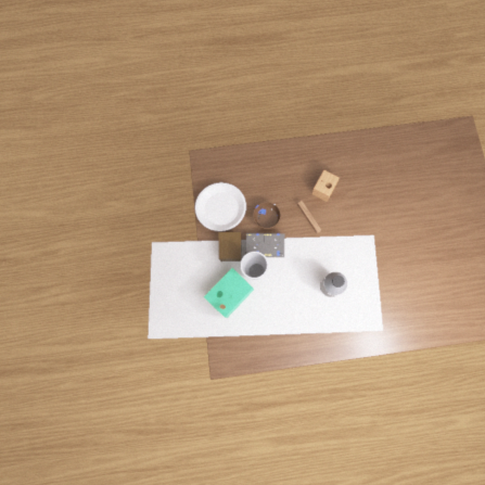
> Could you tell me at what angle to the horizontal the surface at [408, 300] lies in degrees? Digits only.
0
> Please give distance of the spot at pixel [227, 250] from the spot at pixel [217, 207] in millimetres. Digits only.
148
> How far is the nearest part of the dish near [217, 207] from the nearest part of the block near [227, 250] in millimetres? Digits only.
10
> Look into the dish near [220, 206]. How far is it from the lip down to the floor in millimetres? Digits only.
18
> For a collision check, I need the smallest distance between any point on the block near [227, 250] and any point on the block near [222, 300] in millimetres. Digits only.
28
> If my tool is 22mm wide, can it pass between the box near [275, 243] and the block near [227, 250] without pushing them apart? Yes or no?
No
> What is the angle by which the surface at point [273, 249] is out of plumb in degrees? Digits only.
90
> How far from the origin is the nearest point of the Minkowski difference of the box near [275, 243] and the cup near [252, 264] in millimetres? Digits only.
13
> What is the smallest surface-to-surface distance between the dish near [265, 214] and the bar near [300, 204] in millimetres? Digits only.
60
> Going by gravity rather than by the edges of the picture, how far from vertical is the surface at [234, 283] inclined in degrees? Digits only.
90
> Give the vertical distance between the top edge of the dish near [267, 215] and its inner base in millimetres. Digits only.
27
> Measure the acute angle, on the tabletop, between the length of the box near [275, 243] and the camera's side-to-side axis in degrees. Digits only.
1
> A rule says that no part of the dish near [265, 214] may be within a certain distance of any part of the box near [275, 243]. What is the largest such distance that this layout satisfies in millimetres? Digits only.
16
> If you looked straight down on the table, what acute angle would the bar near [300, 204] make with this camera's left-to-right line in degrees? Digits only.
59
